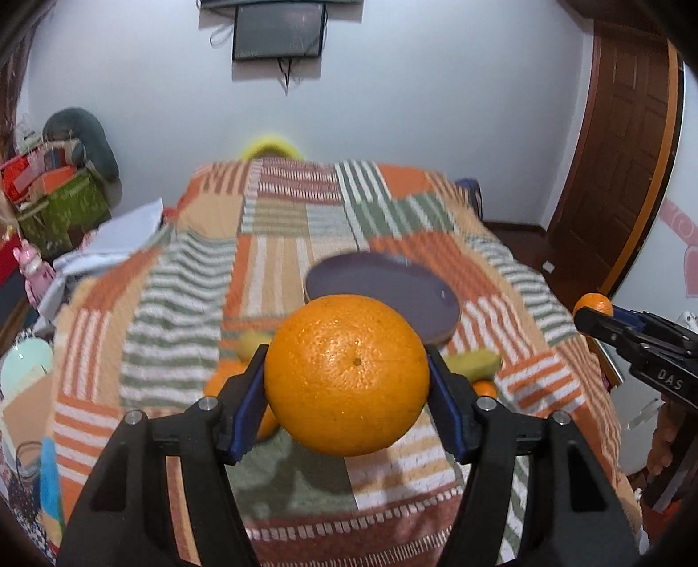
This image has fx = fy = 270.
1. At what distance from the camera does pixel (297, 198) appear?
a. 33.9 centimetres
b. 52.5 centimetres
b
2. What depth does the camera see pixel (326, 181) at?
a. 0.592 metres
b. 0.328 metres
a
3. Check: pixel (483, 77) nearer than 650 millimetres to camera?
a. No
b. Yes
a
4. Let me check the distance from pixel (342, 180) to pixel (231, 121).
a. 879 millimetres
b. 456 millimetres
a
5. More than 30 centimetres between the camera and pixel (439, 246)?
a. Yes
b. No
a
